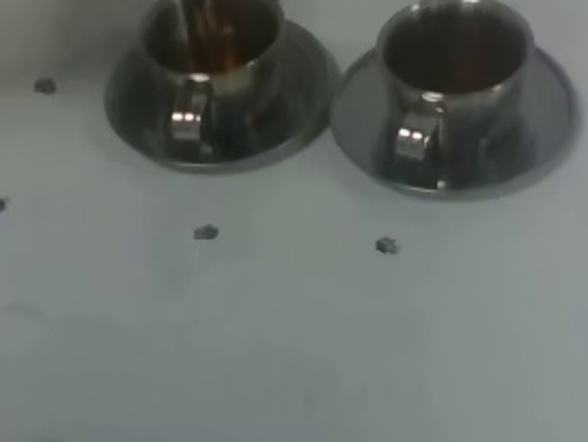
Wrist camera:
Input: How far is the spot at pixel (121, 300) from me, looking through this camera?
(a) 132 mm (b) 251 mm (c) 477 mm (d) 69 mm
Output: (c) 477 mm
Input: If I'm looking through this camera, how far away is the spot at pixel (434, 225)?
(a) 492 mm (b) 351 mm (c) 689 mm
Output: (a) 492 mm
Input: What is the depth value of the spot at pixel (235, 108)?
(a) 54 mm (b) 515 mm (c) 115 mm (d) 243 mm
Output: (b) 515 mm
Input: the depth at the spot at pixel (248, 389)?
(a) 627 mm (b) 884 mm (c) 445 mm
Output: (c) 445 mm
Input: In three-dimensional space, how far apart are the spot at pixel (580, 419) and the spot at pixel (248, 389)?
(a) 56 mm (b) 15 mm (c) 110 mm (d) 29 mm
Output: (c) 110 mm
